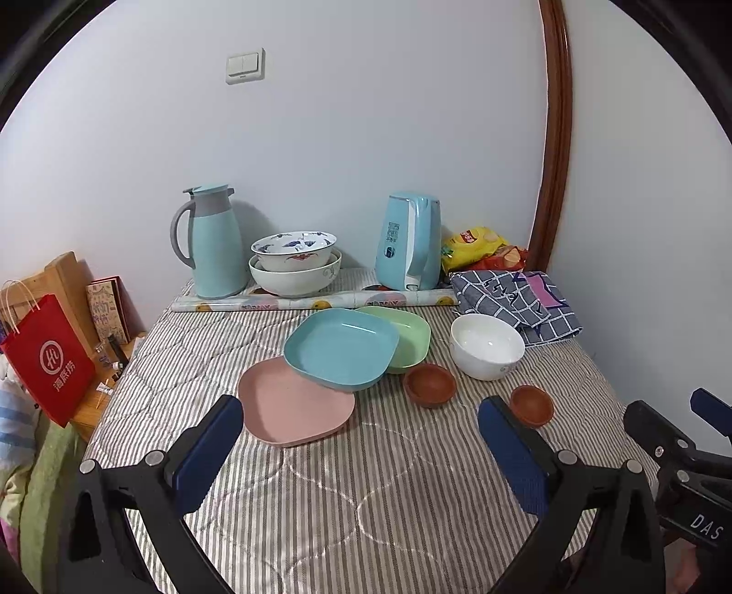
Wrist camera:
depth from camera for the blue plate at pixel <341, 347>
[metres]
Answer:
about 0.398 metres
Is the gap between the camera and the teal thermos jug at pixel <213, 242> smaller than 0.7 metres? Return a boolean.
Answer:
true
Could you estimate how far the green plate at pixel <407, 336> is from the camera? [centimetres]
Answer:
about 47.9 centimetres
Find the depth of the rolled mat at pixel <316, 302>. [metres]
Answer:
about 0.532 metres
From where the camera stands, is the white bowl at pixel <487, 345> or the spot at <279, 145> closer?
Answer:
the white bowl at pixel <487, 345>
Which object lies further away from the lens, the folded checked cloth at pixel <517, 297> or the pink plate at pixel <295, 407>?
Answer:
the folded checked cloth
